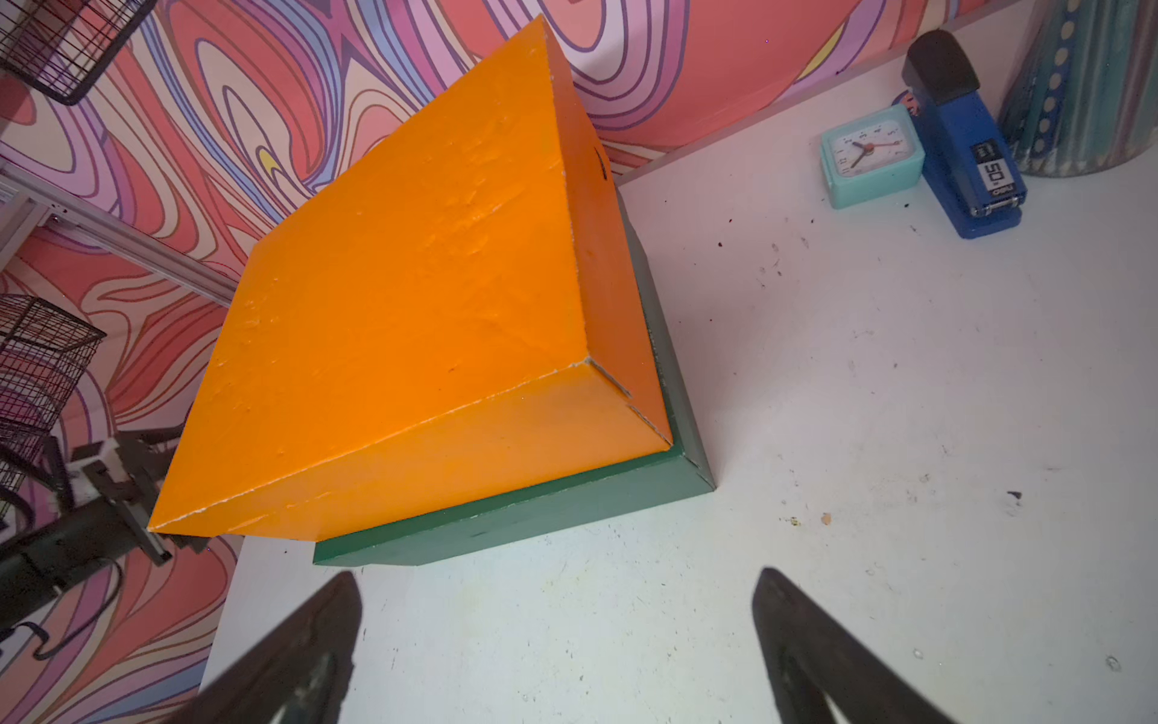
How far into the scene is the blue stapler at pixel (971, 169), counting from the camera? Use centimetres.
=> 29.2 centimetres, roughly.
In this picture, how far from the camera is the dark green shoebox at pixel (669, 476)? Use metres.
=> 0.265 metres, roughly.
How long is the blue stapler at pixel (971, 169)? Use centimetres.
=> I'd put the blue stapler at pixel (971, 169) at 16.1 centimetres.
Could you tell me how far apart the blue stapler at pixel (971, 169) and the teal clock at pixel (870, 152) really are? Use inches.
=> Best guess: 2.9 inches.
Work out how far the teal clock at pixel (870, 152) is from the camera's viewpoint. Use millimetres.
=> Estimated at 348 millimetres.
